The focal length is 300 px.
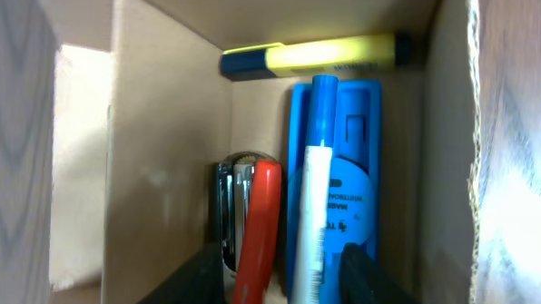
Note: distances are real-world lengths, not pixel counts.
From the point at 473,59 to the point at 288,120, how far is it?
0.131 m

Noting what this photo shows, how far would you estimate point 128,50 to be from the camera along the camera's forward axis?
13.6 cm

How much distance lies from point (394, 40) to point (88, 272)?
28.7 cm

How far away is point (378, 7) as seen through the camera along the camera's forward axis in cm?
13.6

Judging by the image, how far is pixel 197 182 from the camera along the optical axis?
0.188 meters

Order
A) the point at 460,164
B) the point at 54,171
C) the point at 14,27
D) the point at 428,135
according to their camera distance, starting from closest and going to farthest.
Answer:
the point at 460,164
the point at 428,135
the point at 54,171
the point at 14,27

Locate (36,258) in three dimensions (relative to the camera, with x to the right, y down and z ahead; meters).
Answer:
(-0.234, 0.106, 0.297)

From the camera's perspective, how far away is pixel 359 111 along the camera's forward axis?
0.560 feet

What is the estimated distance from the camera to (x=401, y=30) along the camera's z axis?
157 mm

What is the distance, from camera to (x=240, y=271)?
17.7cm

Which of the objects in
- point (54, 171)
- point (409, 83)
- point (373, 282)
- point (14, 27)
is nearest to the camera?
point (373, 282)

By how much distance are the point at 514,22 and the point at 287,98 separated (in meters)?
0.137

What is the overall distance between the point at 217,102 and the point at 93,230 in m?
0.155

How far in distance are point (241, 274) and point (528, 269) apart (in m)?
0.159

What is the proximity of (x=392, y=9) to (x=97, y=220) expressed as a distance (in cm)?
26.3

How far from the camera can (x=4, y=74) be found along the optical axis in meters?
0.323

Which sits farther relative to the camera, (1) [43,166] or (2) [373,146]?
(1) [43,166]

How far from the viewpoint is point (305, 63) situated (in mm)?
177

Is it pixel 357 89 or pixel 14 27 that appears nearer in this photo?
pixel 357 89

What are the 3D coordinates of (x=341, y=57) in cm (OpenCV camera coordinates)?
(4.1, -5.4, 16.9)

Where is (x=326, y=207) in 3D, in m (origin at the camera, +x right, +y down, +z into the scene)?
(0.031, 0.031, 0.162)

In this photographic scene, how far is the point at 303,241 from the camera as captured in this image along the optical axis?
16.2cm

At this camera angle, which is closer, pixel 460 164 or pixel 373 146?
pixel 460 164
